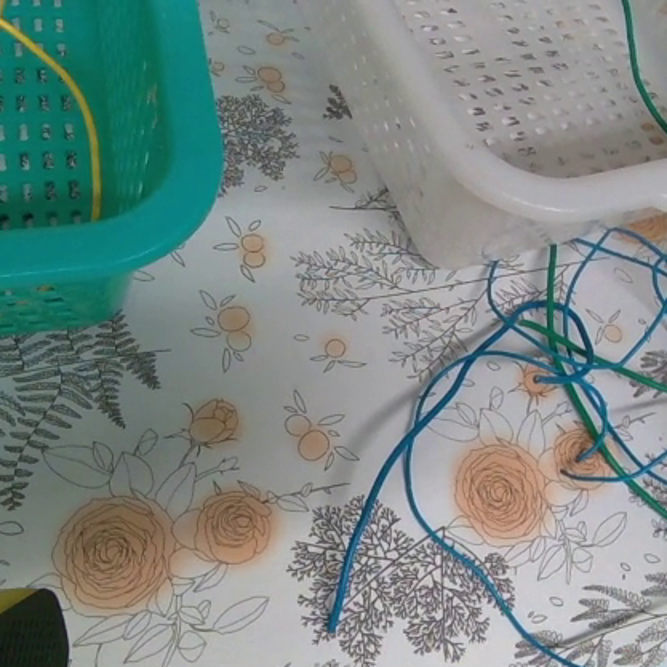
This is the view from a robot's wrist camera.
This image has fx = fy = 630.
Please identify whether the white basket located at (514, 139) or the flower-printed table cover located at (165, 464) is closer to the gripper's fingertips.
the flower-printed table cover
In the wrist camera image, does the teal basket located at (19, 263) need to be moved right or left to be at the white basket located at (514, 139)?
right
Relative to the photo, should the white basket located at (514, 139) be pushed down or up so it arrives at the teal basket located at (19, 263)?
down
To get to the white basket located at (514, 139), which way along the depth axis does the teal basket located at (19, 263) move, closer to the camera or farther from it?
farther
